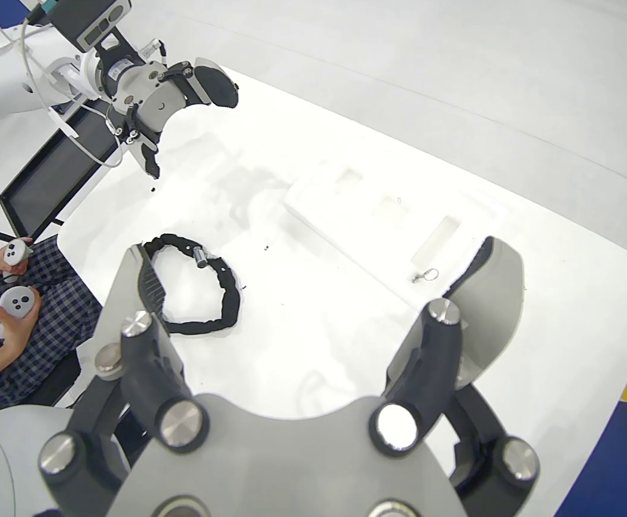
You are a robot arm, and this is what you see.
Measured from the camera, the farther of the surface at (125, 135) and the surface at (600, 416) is the surface at (600, 416).
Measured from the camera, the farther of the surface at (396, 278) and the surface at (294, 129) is the surface at (294, 129).
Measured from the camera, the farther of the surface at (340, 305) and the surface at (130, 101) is the surface at (340, 305).
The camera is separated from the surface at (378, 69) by 136.1 centimeters.
